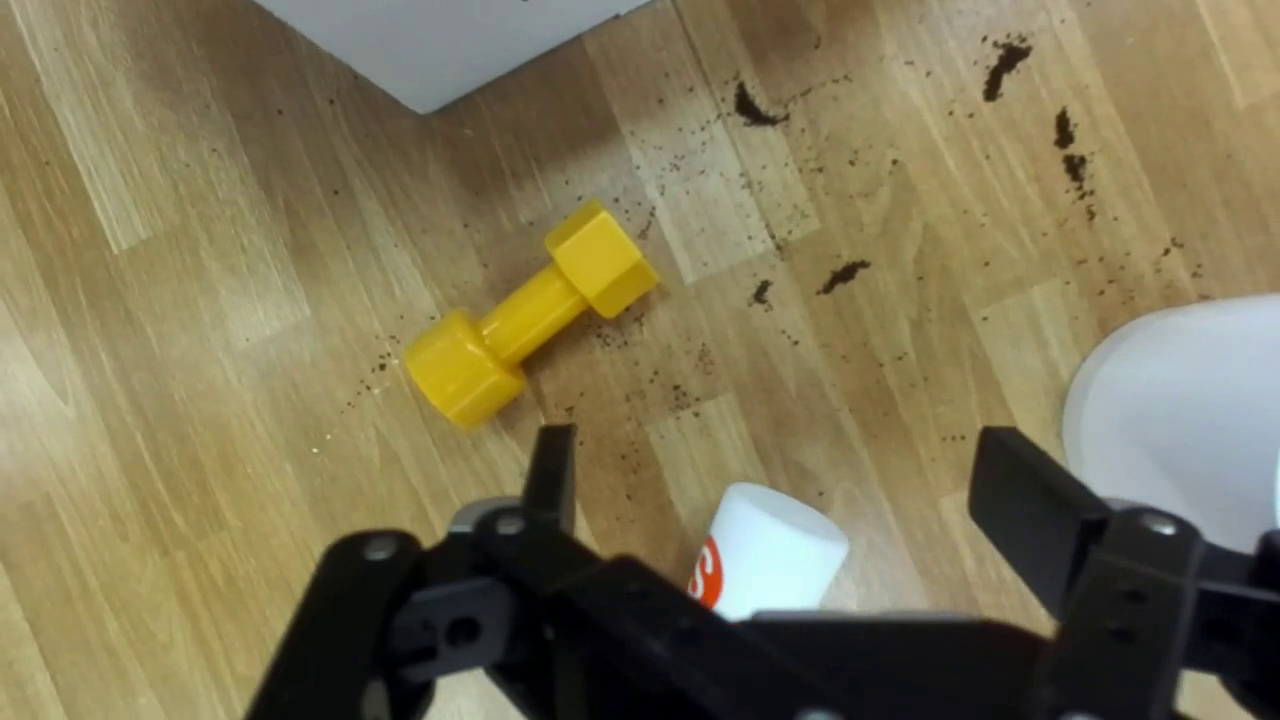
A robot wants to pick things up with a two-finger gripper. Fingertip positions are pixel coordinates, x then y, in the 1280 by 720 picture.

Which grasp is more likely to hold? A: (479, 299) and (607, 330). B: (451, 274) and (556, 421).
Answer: B

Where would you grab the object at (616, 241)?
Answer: [[501, 262], [584, 367]]

